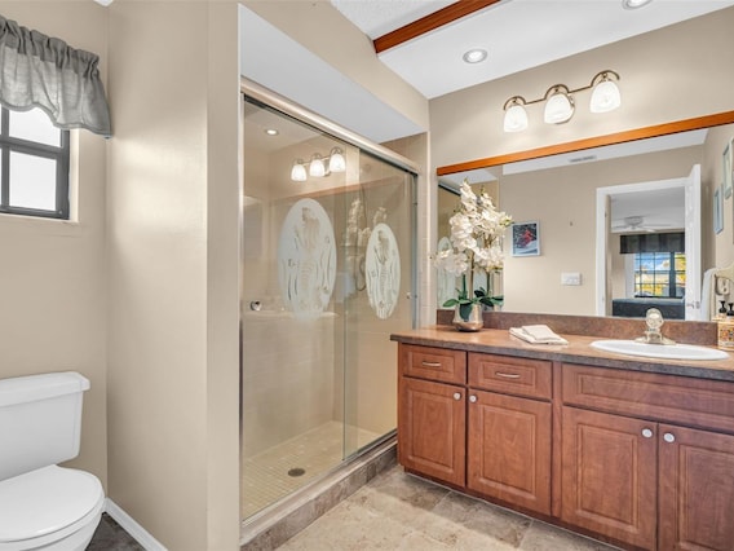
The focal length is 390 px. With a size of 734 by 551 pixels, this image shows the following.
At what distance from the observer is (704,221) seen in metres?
1.97

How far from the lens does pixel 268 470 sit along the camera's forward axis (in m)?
2.19

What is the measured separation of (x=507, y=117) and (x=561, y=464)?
1.95m

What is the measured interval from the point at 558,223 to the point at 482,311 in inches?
27.7

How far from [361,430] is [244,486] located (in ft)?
2.88

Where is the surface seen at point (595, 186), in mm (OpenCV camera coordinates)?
(1310, -508, 2276)

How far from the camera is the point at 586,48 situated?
2.23 meters

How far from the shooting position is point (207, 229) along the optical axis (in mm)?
1420

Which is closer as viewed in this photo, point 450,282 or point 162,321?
point 162,321

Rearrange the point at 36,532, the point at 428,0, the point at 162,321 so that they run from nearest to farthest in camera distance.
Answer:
1. the point at 36,532
2. the point at 162,321
3. the point at 428,0

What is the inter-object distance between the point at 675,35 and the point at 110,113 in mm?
2890

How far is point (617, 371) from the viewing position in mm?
1641

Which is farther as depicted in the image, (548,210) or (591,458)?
(548,210)

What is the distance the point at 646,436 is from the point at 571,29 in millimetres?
1993

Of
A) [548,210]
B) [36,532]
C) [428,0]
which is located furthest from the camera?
[548,210]

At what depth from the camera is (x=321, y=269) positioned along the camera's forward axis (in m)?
2.22

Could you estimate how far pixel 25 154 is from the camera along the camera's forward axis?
181cm

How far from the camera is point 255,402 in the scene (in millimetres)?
2263

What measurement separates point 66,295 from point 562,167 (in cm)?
274

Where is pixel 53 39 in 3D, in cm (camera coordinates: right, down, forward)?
(-143, -107, 176)

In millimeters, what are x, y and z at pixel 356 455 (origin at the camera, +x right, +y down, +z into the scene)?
(-65, 1072, 2331)

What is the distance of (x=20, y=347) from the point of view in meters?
1.70
